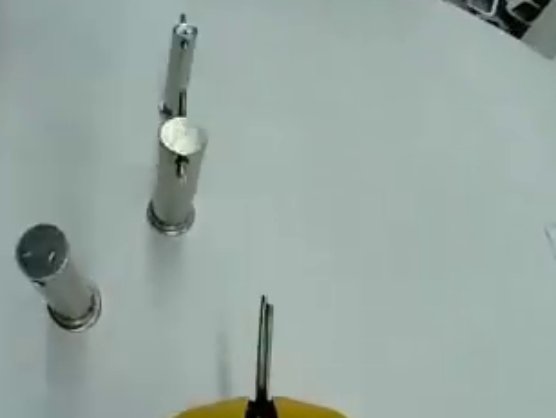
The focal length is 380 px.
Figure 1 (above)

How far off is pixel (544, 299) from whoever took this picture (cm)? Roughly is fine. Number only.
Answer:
27
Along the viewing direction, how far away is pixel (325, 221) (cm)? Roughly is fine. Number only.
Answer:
23
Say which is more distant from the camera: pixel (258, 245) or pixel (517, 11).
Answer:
pixel (517, 11)
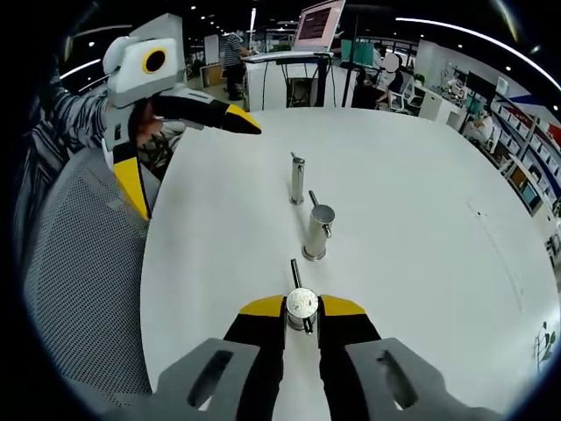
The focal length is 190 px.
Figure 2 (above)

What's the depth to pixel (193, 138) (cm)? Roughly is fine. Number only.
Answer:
37
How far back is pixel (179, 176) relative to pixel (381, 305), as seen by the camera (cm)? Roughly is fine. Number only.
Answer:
12
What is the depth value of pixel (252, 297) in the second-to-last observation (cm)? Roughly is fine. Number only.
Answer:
19
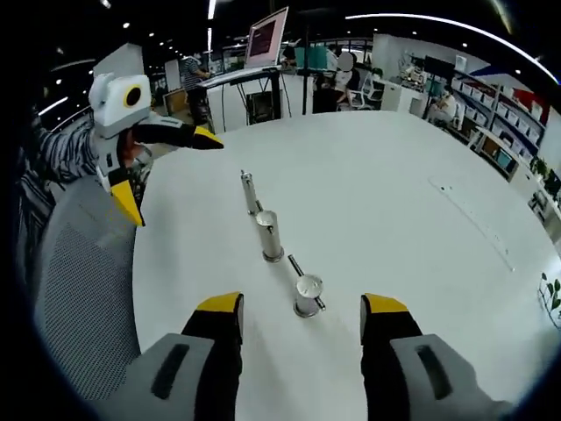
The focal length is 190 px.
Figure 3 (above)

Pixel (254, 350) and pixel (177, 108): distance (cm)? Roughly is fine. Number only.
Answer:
507
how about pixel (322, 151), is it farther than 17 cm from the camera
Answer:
Yes.
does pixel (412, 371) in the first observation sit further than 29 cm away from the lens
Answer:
No.
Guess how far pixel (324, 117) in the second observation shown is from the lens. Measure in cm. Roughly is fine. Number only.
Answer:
44
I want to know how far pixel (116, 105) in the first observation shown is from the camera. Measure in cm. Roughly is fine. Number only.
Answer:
22
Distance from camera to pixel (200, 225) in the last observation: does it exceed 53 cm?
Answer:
No.
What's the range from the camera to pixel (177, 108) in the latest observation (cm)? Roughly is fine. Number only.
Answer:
340
